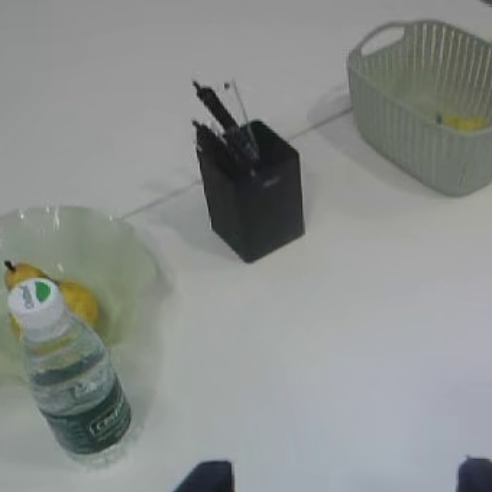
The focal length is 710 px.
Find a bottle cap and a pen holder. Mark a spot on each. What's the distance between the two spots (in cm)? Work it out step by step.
Bottle cap: at (35, 300), depth: about 45.8 cm
Pen holder: at (253, 201), depth: about 67.6 cm
Difference in the image plane: about 15.4 cm
Depth difference = 67.6 - 45.8 = 21.8 cm
Total distance = sqrt(difference in the image plane^2 + depth difference^2) = sqrt(15.4^2 + 21.8^2) = 26.7 cm
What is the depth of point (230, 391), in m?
0.625
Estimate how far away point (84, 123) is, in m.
0.888
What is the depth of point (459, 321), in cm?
66.9
